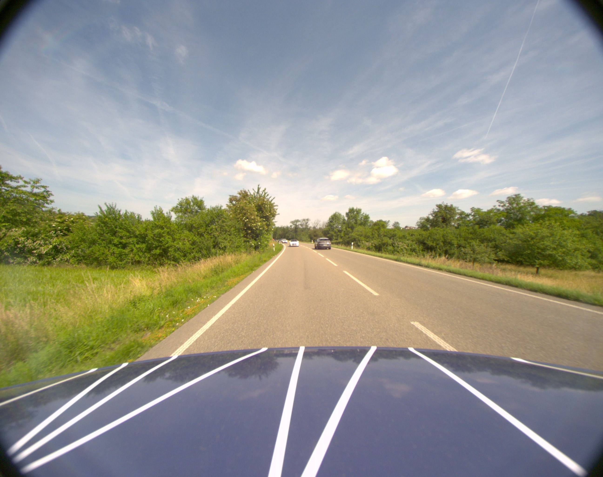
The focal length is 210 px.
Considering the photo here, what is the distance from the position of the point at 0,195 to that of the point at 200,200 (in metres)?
10.9

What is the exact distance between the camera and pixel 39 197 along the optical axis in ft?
45.5

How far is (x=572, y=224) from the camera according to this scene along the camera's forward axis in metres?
33.8

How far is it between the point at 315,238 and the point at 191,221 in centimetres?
6258

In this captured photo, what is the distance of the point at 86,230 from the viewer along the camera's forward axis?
1435cm

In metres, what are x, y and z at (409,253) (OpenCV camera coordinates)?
(17.04, 2.08, 33.72)

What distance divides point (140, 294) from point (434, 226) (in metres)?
43.2

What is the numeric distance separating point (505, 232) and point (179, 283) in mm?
44119

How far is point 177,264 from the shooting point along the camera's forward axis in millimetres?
15931

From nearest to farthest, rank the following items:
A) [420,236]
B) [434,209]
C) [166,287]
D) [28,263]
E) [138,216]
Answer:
1. [166,287]
2. [28,263]
3. [138,216]
4. [420,236]
5. [434,209]

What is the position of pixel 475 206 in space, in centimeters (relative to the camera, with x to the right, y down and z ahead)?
(3141, -613, 3847)

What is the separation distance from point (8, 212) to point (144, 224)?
21.3ft

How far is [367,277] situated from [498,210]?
50.4 meters

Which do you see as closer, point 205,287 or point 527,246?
point 205,287

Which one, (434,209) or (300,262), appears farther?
(434,209)

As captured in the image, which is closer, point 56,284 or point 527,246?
point 56,284

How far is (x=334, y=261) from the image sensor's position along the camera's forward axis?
48.8 ft

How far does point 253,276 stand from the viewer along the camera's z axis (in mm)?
9728

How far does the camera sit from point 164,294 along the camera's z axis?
6.34 meters

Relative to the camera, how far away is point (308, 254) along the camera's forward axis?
20.5m

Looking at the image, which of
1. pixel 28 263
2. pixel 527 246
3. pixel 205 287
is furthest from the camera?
pixel 527 246

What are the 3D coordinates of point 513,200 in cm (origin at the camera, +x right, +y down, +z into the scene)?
(3891, -752, 3912)

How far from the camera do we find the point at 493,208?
37134mm
